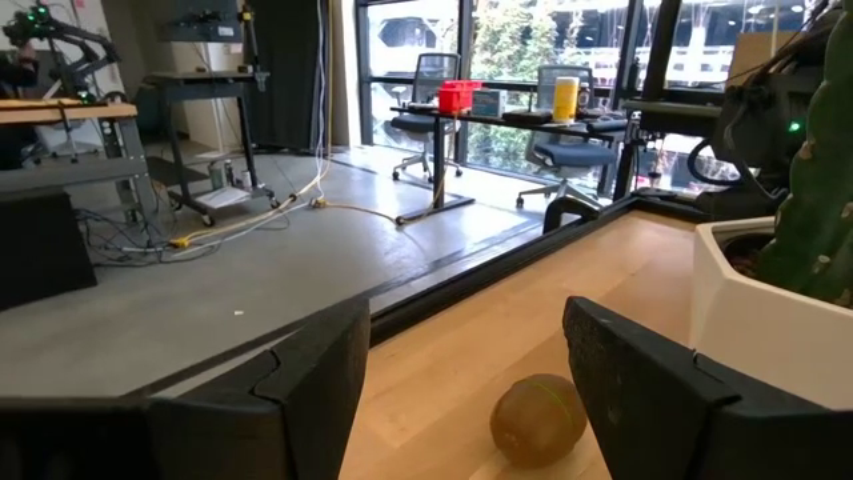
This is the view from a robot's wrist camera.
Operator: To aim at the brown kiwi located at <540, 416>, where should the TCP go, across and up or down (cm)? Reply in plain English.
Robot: 5.6 cm right and 13.1 cm down to line up with the brown kiwi located at <540, 416>.
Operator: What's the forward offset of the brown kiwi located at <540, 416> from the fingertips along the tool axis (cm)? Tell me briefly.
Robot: 11.2 cm more.
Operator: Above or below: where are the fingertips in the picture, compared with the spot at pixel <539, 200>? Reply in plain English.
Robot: In the picture, the fingertips are below the spot at pixel <539, 200>.
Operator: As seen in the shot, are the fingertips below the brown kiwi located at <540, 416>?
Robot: No.
